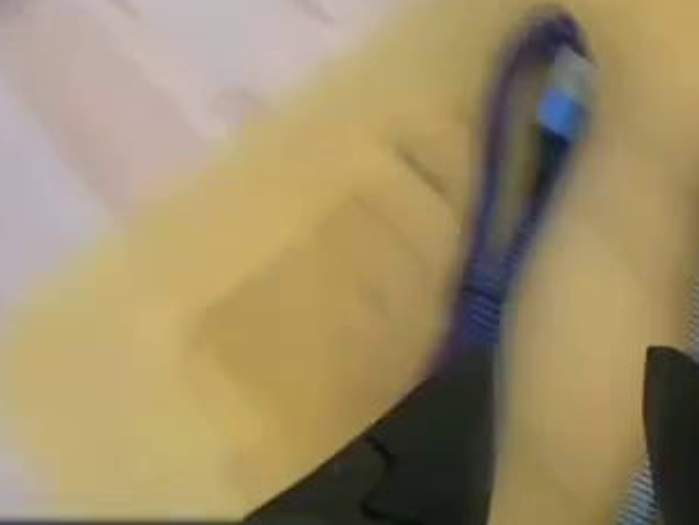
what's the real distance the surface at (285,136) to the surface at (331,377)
About 7.0 cm apart.

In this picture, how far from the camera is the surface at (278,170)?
The surface at (278,170) sits about 21.8 cm away.

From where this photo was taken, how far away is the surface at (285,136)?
Close to 21.9 cm.

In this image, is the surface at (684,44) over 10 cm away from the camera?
yes

